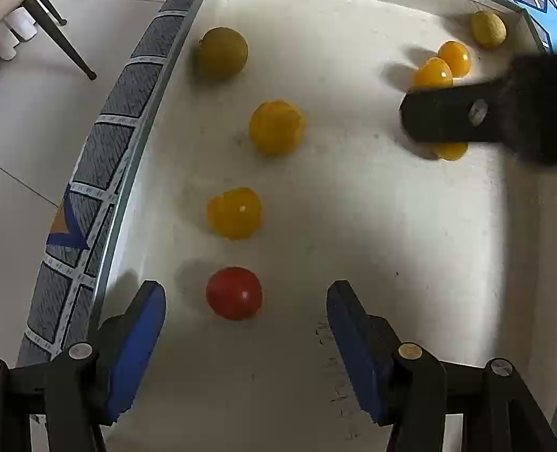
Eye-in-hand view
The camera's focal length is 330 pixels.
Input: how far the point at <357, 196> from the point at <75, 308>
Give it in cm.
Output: 14.5 cm
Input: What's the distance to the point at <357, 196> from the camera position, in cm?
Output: 14.4 cm
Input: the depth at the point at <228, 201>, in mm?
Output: 125 mm
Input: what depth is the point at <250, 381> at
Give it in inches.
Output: 5.0 in
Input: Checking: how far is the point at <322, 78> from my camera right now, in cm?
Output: 15.9 cm
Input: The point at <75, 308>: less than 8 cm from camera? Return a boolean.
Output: false
